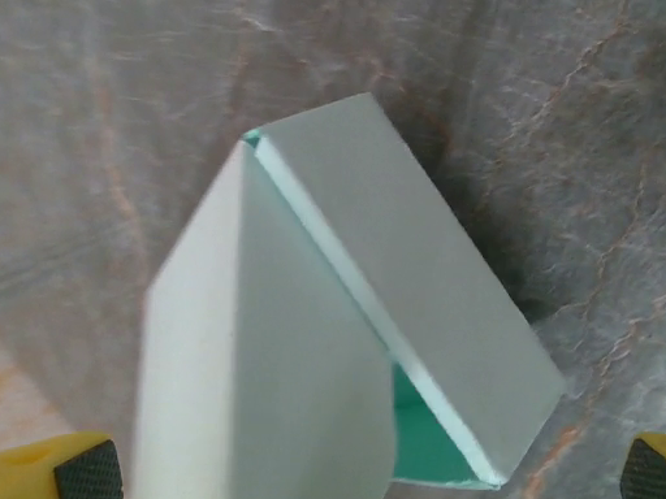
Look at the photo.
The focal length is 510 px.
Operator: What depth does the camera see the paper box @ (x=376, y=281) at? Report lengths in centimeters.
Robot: 11.8cm
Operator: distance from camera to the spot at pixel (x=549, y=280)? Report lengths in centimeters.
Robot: 15.4cm
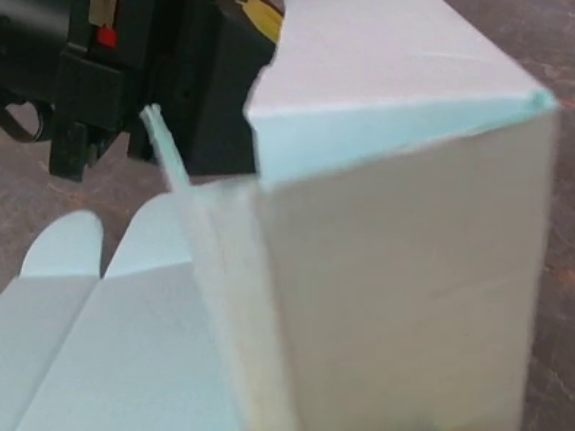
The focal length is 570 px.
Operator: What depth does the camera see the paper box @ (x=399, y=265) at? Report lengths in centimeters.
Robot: 7.8cm
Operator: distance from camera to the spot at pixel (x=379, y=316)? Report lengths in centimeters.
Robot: 8.2cm
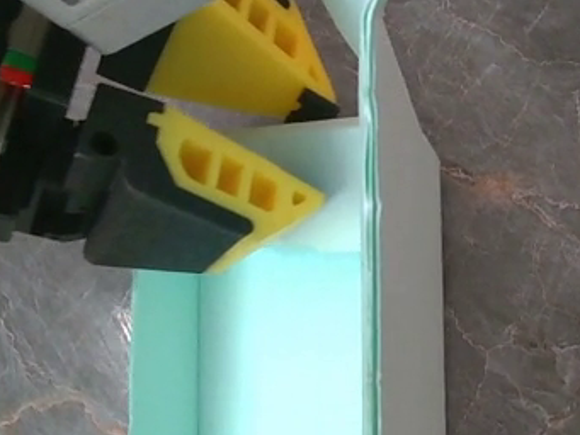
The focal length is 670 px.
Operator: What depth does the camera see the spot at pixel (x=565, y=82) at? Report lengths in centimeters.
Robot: 23.2cm
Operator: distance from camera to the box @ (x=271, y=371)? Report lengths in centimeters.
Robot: 23.2cm
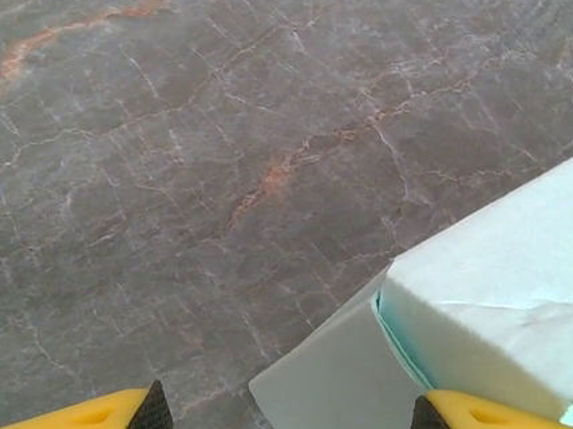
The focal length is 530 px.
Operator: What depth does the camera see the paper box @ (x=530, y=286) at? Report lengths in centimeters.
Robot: 9.5cm
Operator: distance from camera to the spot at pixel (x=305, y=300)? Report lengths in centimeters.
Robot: 20.3cm
